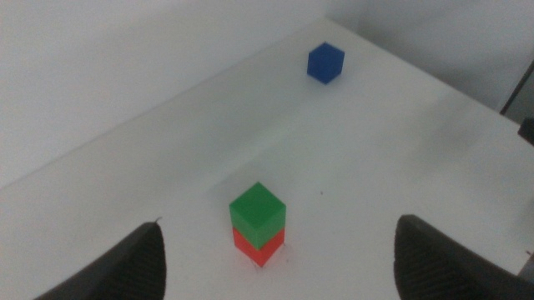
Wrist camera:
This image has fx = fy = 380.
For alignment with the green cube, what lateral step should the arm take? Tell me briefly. Close to 1.6 cm to the left.
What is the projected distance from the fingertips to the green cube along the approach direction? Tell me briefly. Approx. 30.3 cm.
